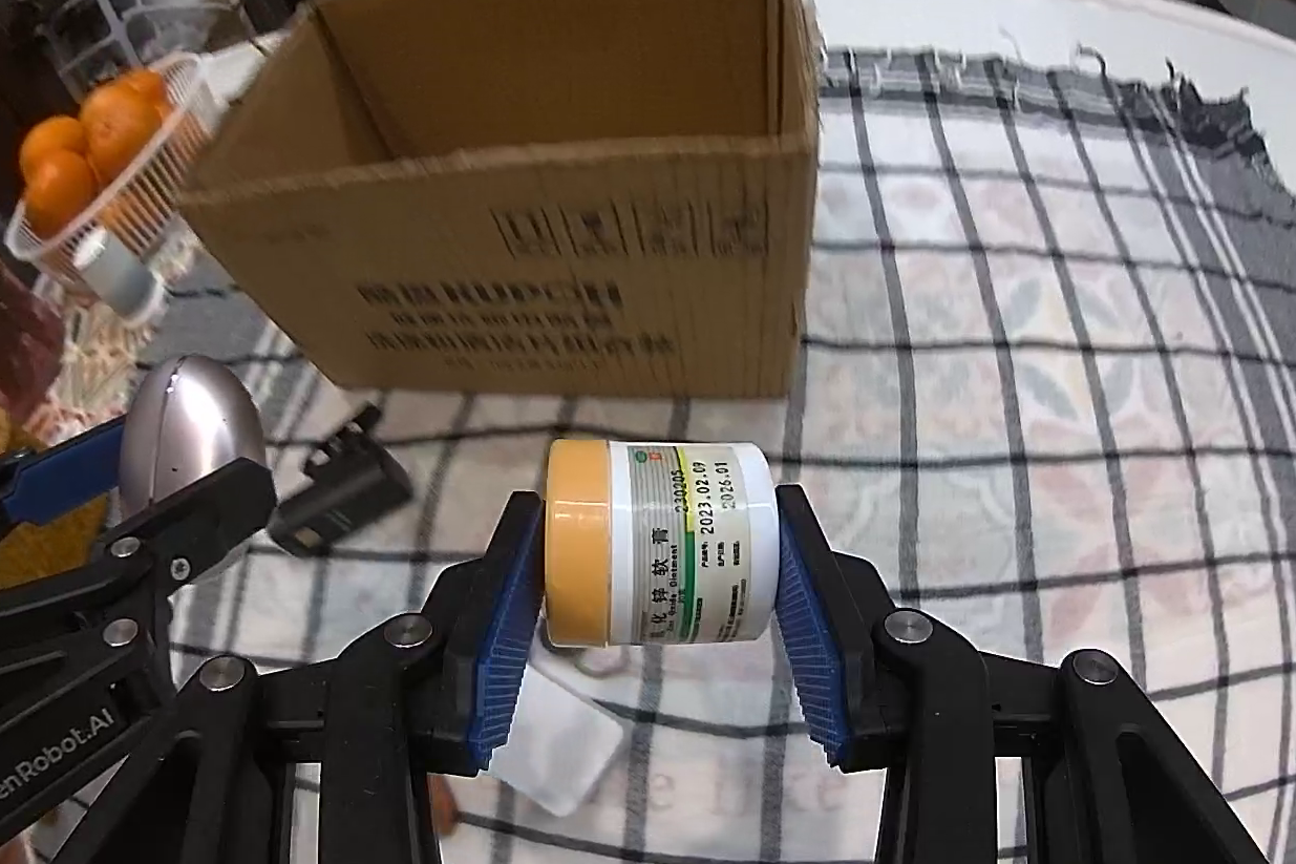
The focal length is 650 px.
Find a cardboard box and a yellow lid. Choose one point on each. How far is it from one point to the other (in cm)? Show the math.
Cardboard box: at (547, 168), depth ≈ 16.9 cm
Yellow lid: at (576, 481), depth ≈ 10.6 cm
Difference in the image plane ≈ 7.2 cm
Depth difference = 16.9 - 10.6 = 6.3 cm
Total distance = sqrt(difference in the image plane^2 + depth difference^2) = sqrt(7.2^2 + 6.3^2) = 9.6 cm
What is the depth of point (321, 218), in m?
0.19
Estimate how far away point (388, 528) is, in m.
0.28
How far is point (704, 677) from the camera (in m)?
0.23
